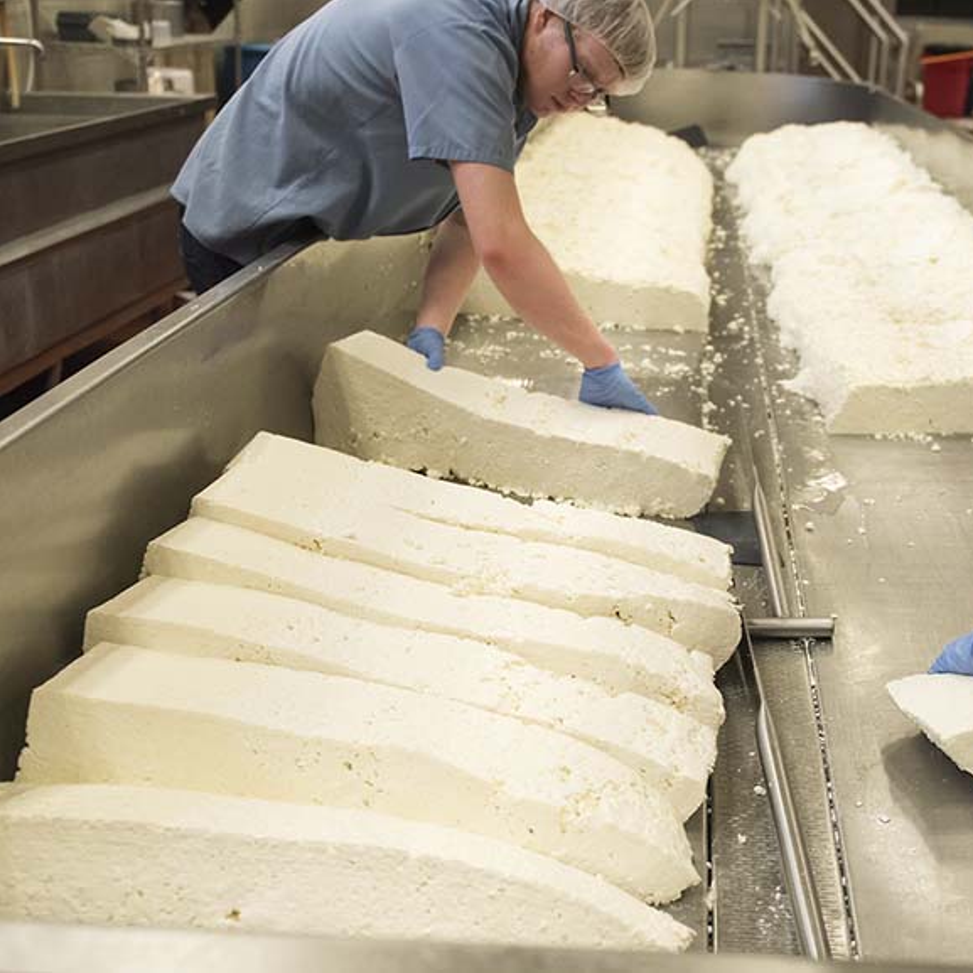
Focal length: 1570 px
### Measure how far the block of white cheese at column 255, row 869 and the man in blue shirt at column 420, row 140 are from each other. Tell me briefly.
Straight line: 108 centimetres.

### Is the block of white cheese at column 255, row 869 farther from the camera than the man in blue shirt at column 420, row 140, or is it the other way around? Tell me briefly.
The man in blue shirt is the more distant one.

